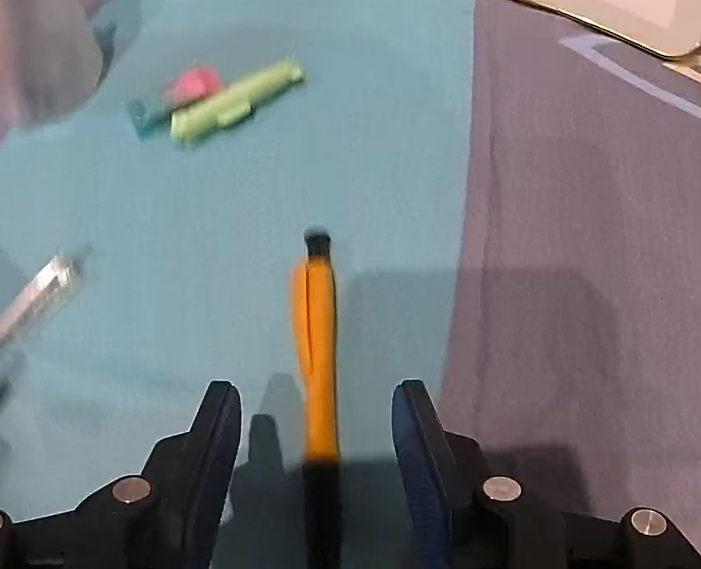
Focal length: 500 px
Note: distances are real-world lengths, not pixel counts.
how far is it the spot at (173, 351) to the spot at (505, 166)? 14.7 centimetres
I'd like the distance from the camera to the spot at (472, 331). 16.4 centimetres
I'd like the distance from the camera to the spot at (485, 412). 15.0 centimetres
